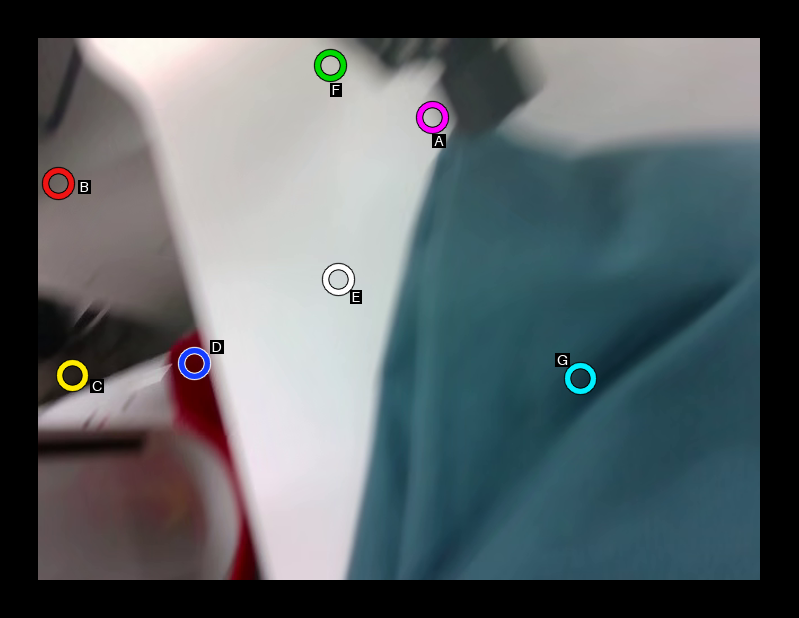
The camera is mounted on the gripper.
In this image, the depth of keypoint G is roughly 0.24 m.
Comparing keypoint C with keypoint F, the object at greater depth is keypoint C.
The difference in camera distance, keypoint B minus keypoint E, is 0.32 m.
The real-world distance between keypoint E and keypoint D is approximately 0.56 m.
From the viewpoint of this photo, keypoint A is 0.31 m away.
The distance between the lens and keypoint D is 0.82 m.
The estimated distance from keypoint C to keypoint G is 1.17 m.
